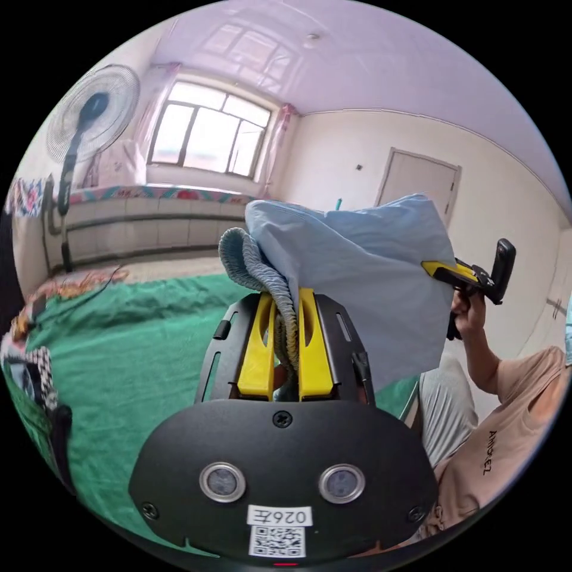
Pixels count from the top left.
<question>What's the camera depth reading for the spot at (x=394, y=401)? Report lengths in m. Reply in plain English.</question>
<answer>Along the camera's viewing axis, the spot at (x=394, y=401) is 0.49 meters out.</answer>
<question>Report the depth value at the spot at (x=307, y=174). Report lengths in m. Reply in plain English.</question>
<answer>In this image, the depth of the spot at (x=307, y=174) is roughly 4.20 meters.</answer>
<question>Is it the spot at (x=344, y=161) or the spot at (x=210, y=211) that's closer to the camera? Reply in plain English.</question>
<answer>Between the spot at (x=344, y=161) and the spot at (x=210, y=211), the lens is nearest to the spot at (x=210, y=211).</answer>
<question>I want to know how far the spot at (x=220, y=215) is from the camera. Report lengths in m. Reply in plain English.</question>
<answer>From where the picture was taken, the spot at (x=220, y=215) is about 1.78 meters away.</answer>
